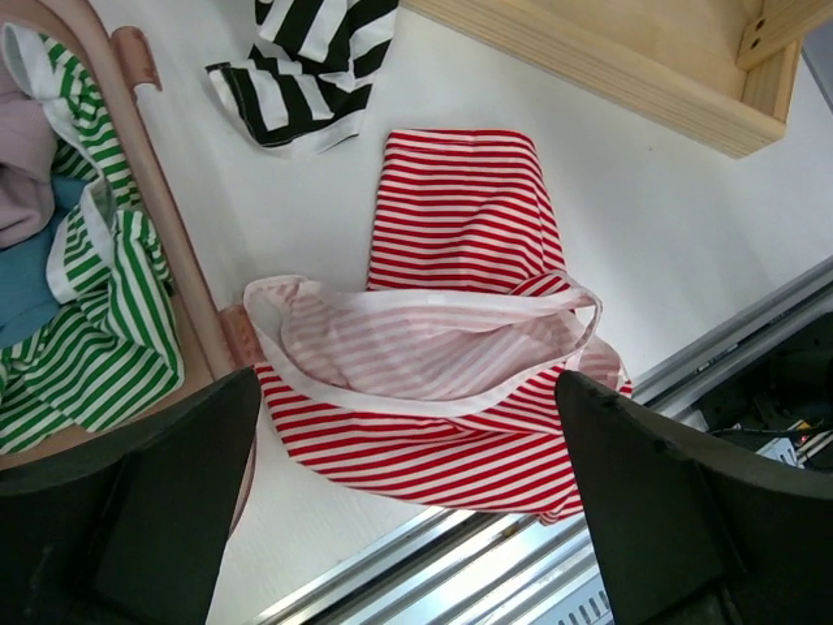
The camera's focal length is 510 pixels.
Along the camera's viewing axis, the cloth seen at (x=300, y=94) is 40.0 centimeters out.
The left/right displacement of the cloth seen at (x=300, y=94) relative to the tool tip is 9.4 centimeters to the left.
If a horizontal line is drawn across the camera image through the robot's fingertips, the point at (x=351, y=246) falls above it.
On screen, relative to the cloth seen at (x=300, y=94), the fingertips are lower.
